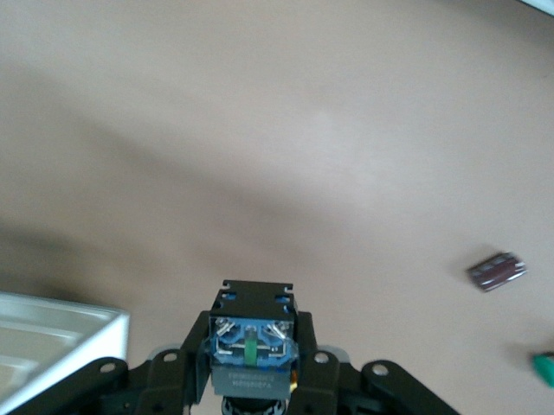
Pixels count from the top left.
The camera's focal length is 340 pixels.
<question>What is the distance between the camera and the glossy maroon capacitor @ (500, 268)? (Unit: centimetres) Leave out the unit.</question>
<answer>39.2</answer>
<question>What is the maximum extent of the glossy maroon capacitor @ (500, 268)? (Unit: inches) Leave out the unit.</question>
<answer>2.2</answer>
